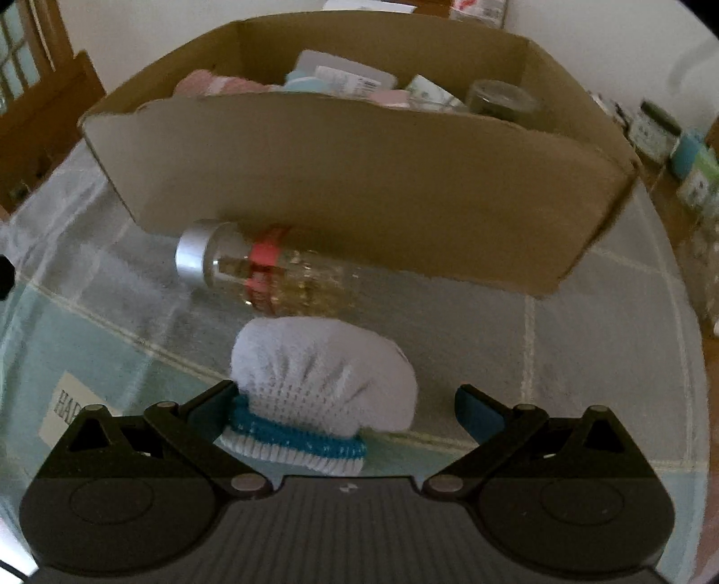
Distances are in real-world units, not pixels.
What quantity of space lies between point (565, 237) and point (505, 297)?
56 mm

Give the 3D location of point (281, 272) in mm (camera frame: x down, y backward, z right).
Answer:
(-16, -145, -31)

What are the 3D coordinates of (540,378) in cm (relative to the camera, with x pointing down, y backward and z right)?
(3.7, -15.4, 10.1)

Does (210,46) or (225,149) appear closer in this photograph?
(225,149)

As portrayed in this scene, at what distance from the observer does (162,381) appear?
0.521 feet

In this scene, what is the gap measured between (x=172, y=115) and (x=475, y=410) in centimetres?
17.7

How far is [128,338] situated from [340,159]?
0.524 feet

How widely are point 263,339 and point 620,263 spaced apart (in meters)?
0.25

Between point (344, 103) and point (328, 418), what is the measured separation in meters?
0.12

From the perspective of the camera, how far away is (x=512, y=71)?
22.4cm

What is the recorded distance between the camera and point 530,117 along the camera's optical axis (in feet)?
0.56

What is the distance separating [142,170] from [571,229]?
0.23 m

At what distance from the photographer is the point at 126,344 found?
6.67 inches

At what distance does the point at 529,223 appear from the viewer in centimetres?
13.3

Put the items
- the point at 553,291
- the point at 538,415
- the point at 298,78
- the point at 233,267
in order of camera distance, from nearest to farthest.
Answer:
the point at 538,415
the point at 233,267
the point at 553,291
the point at 298,78

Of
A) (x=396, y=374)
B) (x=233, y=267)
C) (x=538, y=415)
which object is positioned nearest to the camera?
(x=538, y=415)

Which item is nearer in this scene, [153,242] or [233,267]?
[233,267]

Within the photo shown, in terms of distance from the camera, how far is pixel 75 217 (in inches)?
8.94

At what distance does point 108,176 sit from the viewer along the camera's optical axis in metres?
0.17

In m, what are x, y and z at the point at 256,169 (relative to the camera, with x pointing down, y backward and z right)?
(-0.064, -0.139, -0.043)

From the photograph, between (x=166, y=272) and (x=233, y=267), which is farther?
(x=166, y=272)

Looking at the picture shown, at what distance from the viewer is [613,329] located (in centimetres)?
16.6

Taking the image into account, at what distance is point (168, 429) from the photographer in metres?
0.07
